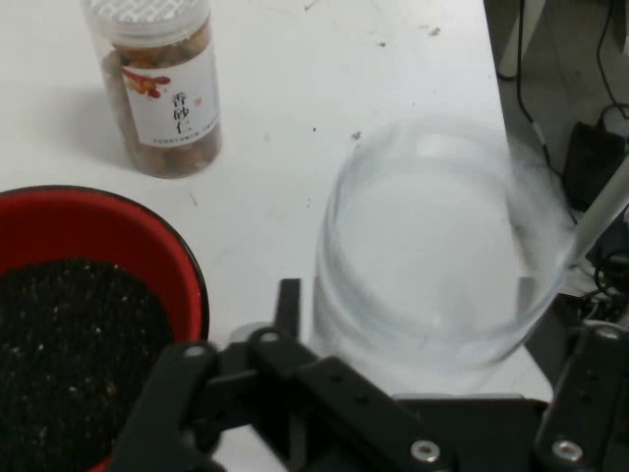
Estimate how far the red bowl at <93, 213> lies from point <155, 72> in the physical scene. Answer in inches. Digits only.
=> 3.1
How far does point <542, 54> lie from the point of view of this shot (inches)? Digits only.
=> 51.8
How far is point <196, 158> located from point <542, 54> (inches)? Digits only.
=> 45.5
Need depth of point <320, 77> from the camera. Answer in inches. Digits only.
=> 17.5
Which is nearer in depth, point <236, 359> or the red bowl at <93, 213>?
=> point <236, 359>
